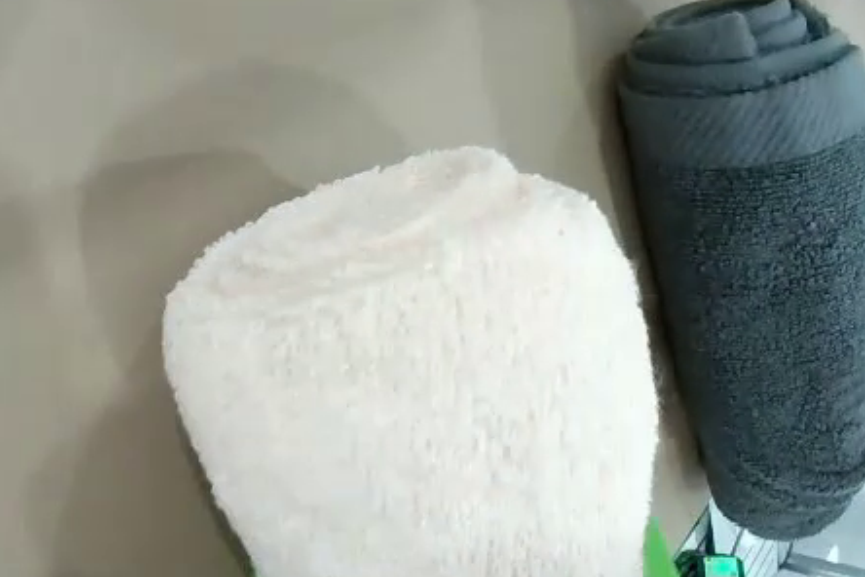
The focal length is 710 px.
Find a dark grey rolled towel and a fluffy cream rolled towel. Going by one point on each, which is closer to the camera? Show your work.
Dark grey rolled towel: at (758, 268), depth ~ 19.2 cm
Fluffy cream rolled towel: at (439, 425), depth ~ 9.3 cm
Depths: 9.3 < 19.2
Closer to the camera: fluffy cream rolled towel
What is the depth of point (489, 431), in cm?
9.5
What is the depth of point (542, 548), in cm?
10.1
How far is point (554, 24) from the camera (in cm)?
18.8
